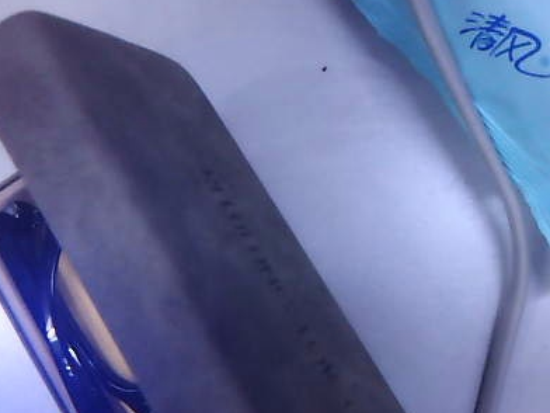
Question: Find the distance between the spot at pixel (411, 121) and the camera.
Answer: About 18.7 cm from the camera.

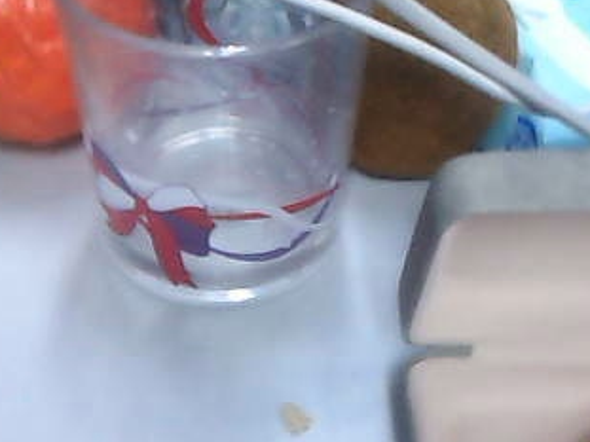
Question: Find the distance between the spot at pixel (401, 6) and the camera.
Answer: About 20.2 cm from the camera.

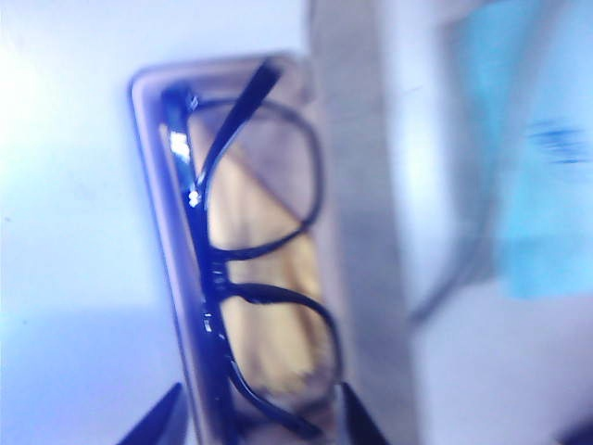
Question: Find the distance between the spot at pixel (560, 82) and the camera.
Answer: About 14.7 cm from the camera.

